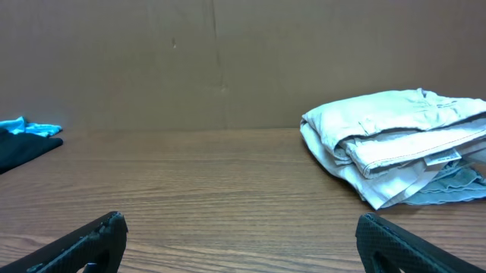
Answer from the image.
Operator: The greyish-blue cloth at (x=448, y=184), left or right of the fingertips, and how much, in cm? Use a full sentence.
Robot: The left/right gap between the gripper fingers and the greyish-blue cloth at (x=448, y=184) measures 30.4 centimeters right.
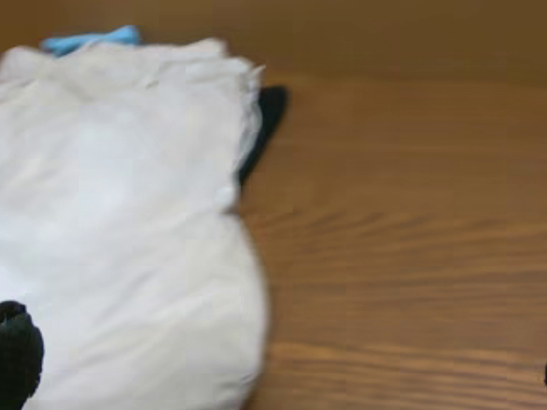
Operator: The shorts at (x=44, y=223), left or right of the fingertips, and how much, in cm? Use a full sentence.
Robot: The left/right gap between the gripper fingers and the shorts at (x=44, y=223) measures 15.4 centimeters left.
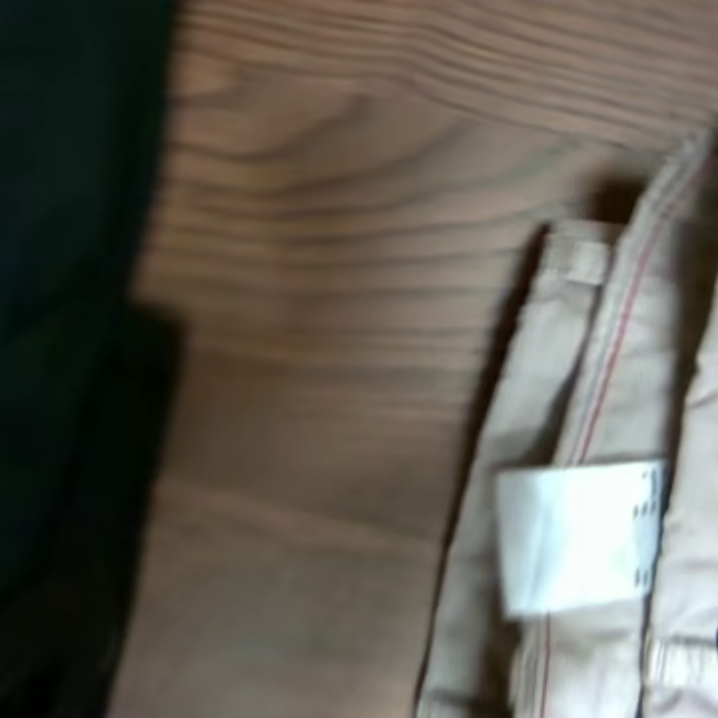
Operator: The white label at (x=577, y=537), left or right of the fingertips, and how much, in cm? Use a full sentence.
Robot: The left/right gap between the gripper fingers and the white label at (x=577, y=537) measures 4.4 centimeters right.
